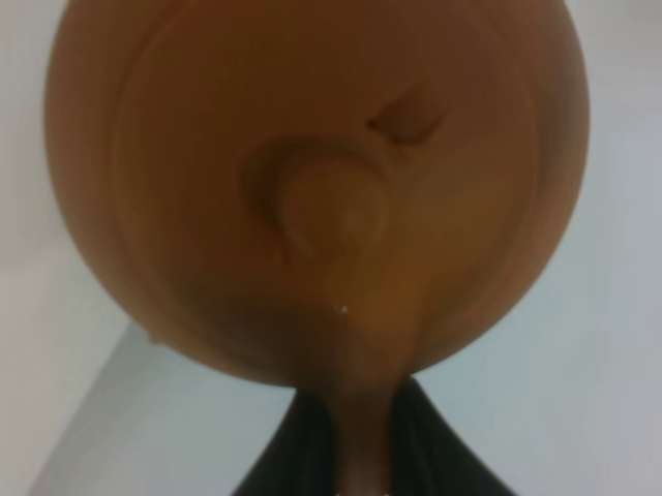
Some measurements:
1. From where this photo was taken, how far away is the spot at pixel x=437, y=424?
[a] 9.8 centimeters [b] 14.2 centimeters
[a] 9.8 centimeters
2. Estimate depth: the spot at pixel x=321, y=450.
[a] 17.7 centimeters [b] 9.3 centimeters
[b] 9.3 centimeters
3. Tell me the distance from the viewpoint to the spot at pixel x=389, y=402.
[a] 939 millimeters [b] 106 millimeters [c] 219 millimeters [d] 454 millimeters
[b] 106 millimeters
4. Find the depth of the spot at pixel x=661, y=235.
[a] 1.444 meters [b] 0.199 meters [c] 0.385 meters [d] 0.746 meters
[b] 0.199 meters
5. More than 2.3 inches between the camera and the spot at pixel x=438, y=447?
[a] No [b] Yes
[b] Yes
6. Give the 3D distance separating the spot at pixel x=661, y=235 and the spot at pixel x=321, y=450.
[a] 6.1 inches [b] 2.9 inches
[a] 6.1 inches
